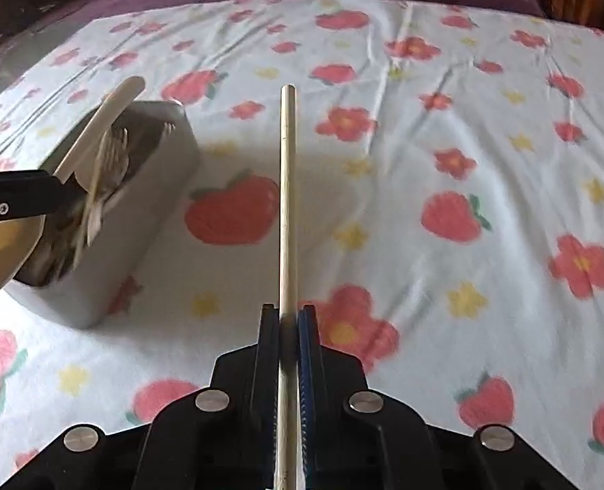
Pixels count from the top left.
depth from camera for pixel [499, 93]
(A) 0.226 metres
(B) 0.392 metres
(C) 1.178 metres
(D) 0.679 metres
B
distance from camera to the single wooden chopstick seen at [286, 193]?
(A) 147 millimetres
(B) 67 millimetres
A
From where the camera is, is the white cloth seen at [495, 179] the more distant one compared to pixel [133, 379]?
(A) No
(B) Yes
B
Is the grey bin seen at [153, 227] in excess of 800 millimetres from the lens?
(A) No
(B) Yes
A
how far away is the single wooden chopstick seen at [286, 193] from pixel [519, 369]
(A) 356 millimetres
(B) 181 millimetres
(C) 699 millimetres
B
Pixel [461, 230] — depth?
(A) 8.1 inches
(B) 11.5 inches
B
